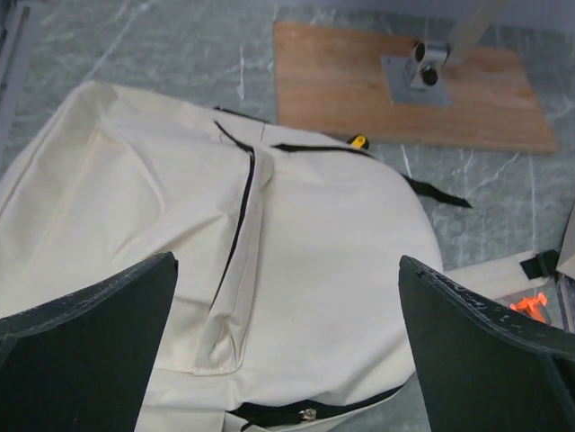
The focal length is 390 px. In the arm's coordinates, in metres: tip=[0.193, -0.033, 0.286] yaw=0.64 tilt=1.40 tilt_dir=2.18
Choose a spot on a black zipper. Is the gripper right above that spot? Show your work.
Black zipper: pixel (243, 146)
Going straight down, the gripper lands at: (247, 355)
Gap right in the image ≈ -0.023 m
Gap up in the image ≈ 0.203 m
Image right, in the arm's axes = (cos(yaw), sin(yaw)) = (cos(0.64), sin(0.64)) = (0.802, 0.597)
Image up, in the arm's axes = (-sin(yaw), cos(yaw)) = (-0.597, 0.802)
Move = gap right × image right + gap up × image up = -0.023 × (0.802, 0.597) + 0.203 × (-0.597, 0.802) = (-0.140, 0.149) m
New position = tip + move = (0.193, -0.033) + (-0.140, 0.149) = (0.053, 0.116) m
Length of the move = √((-0.140)² + 0.149²) = 0.204 m
Lined up (within 0.02 m)? 0.204 ≥ 0.02, so no
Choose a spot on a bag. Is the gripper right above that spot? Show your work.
Bag: pixel (147, 175)
Going straight down, the gripper lands at: (247, 355)
Gap right in the image ≈ -0.102 m
Gap up in the image ≈ 0.141 m
Image right, in the arm's axes = (cos(yaw), sin(yaw)) = (cos(0.64), sin(0.64)) = (0.802, 0.597)
Image up, in the arm's axes = (-sin(yaw), cos(yaw)) = (-0.597, 0.802)
Move = gap right × image right + gap up × image up = -0.102 × (0.802, 0.597) + 0.141 × (-0.597, 0.802) = (-0.166, 0.052) m
New position = tip + move = (0.193, -0.033) + (-0.166, 0.052) = (0.027, 0.019) m
Length of the move = √((-0.166)² + 0.052²) = 0.174 m
Lined up (within 0.02 m)? 0.174 ≥ 0.02, so no
